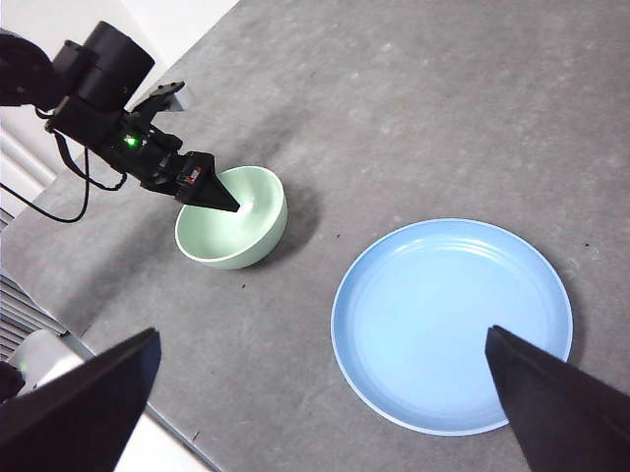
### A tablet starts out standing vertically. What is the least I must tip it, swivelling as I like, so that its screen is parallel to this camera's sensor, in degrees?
50

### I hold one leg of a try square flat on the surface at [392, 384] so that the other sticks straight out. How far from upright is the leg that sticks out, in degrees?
7

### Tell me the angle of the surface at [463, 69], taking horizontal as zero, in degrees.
0

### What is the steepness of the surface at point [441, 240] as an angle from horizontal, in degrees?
29

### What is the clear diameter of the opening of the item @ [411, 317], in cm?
19

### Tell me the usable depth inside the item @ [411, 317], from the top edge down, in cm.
2

